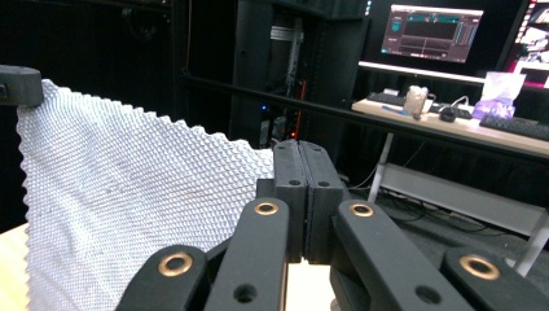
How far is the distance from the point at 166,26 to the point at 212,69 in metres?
0.297

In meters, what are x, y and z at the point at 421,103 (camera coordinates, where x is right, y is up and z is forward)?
(0.562, 0.199, 1.068)

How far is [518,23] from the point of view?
3.737 ft

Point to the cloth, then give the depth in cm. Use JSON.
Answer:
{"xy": [130, 200], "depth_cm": 18.2}

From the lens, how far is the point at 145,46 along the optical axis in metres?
1.258

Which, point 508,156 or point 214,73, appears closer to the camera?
point 508,156

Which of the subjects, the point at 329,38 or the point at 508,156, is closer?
the point at 508,156

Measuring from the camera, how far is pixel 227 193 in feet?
0.510

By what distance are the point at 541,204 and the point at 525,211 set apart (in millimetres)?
417

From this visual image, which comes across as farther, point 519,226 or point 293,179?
point 519,226

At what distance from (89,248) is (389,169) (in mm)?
1552

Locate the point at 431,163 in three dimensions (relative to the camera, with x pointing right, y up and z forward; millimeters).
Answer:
(985, -54, 1749)

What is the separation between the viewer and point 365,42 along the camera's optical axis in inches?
54.11

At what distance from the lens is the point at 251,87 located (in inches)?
61.32

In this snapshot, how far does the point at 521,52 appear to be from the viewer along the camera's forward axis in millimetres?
1150

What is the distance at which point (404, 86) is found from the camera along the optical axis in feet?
5.629

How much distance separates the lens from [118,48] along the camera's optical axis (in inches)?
46.05

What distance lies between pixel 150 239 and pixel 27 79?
0.137 m
